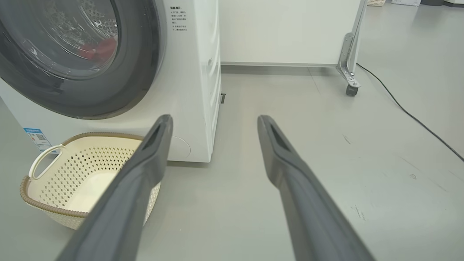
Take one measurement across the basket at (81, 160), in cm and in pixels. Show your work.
True size ≈ 24.0 cm
Edge pixels: (43, 211), (102, 132)
Size in pixels = sqrt((102 - 43)^2 + (211 - 132)^2) = 99 px
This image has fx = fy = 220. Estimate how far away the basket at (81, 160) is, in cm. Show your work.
Depth = focal length * true size / size in pixels = 220 * 24.0 / 99 = 53.3 cm
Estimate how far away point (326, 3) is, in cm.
90.2
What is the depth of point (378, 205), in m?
0.561
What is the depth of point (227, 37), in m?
1.049
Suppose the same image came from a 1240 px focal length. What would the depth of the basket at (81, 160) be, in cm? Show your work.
Depth = focal length * true size / size in pixels = 1240 * 24.0 / 99 = 300.6 cm
